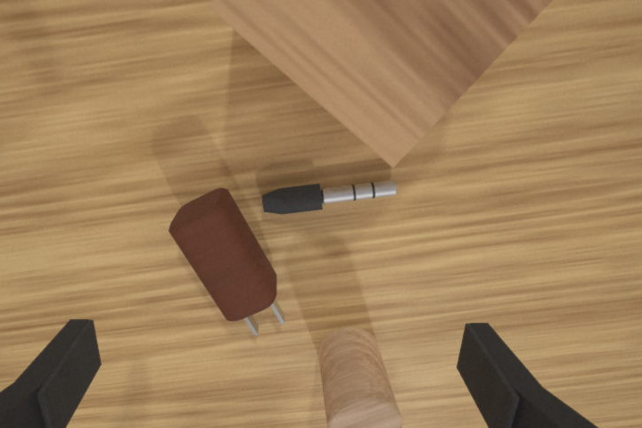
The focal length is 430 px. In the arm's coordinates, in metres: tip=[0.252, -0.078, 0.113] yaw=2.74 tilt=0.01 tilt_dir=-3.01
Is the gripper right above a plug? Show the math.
Plug: pixel (226, 257)
Where the gripper would land: (279, 247)
Offset right in the image: about -0.019 m
Offset up in the image: about 0.009 m (measured parallel to the ground, though from here the point appears below the landing spot)
Image right, in the arm's axes = (cos(yaw), sin(yaw)) = (cos(2.74), sin(2.74)) = (-0.920, 0.391)
Image up, in the arm's axes = (-sin(yaw), cos(yaw)) = (-0.391, -0.920)
Move = offset right * image right + offset up * image up = -0.019 * (-0.920, 0.391) + 0.009 * (-0.391, -0.920) = (0.014, -0.016) m
New position = tip + move = (0.252, -0.078) + (0.014, -0.016) = (0.266, -0.094) m
Length of the move = sqrt(0.014^2 + (-0.016)^2) = 0.021 m
Lined up (within 0.02 m)? 0.021 >= 0.02, so no
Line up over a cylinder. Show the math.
Cylinder: pixel (356, 382)
Where the gripper would land: (279, 247)
Offset right in the image: about 0.031 m
Offset up in the image: about -0.041 m
Image right, in the arm's axes = (cos(yaw), sin(yaw)) = (cos(2.74), sin(2.74)) = (-0.920, 0.391)
Image up, in the arm's axes = (-sin(yaw), cos(yaw)) = (-0.391, -0.920)
Move = offset right * image right + offset up * image up = 0.031 * (-0.920, 0.391) + (-0.041) * (-0.391, -0.920) = (-0.012, 0.050) m
New position = tip + move = (0.252, -0.078) + (-0.012, 0.050) = (0.240, -0.028) m
Length of the move = sqrt((-0.012)^2 + 0.050^2) = 0.051 m
Lined up to begin with (within 0.02 m)? 0.051 >= 0.02, so no
